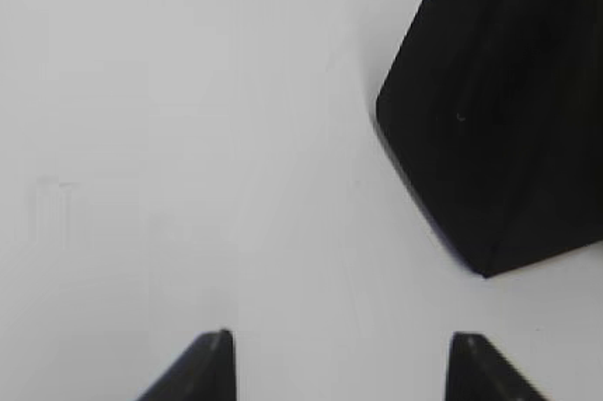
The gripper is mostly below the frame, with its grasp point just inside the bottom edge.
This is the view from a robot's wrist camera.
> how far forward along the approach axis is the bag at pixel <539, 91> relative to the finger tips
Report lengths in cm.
Looks like 20.4 centimetres.
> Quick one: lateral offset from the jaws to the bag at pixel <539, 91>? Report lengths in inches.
It comes to 3.5 inches right.
